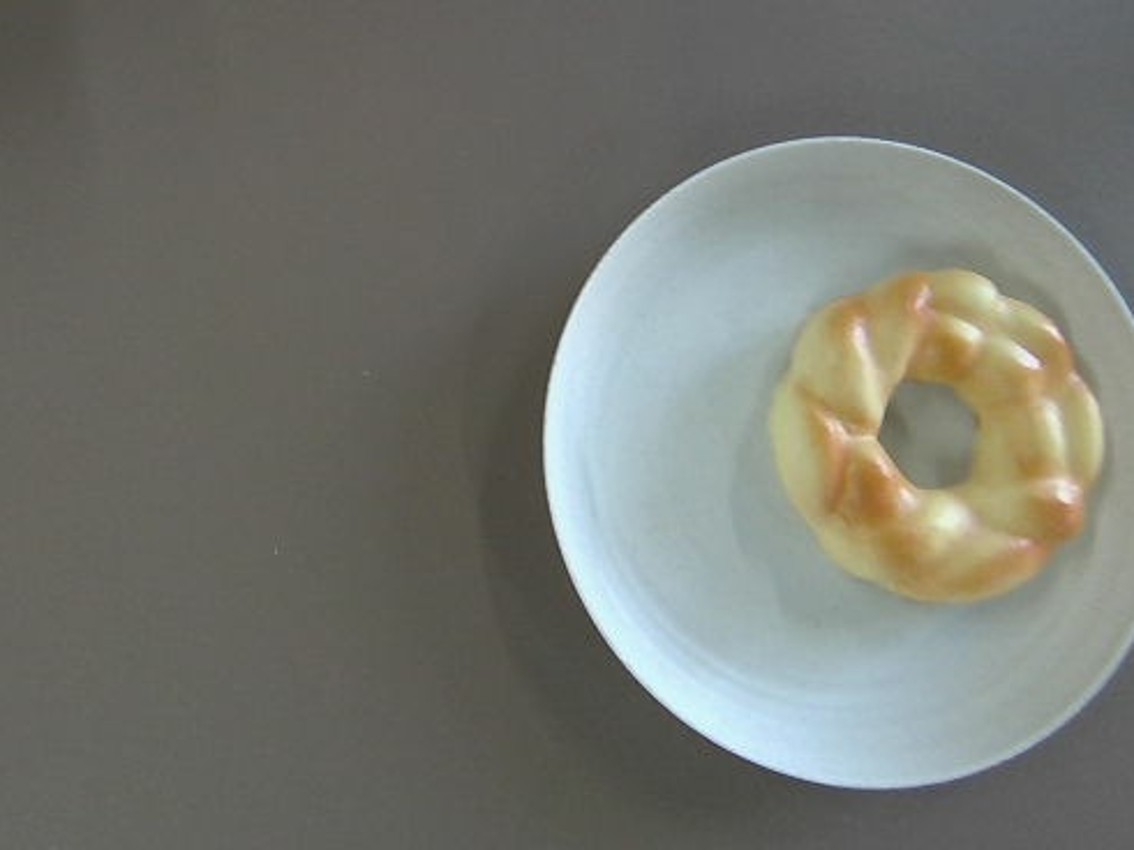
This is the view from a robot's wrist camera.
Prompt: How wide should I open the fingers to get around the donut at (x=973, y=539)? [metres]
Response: 0.104 m

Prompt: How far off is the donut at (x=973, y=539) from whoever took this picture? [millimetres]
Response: 334 mm

